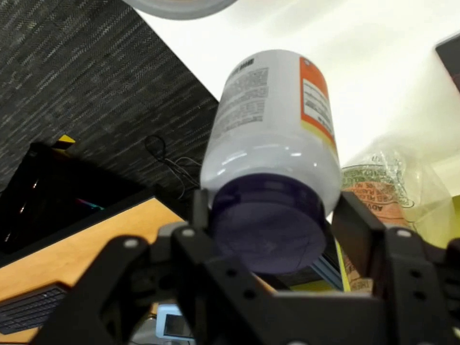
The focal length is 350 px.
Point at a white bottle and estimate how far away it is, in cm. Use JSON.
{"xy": [270, 170], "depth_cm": 13.9}
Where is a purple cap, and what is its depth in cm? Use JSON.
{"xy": [268, 223], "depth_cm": 13.4}
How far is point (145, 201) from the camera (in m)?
0.521
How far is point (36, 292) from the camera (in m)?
0.784
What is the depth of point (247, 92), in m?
0.170
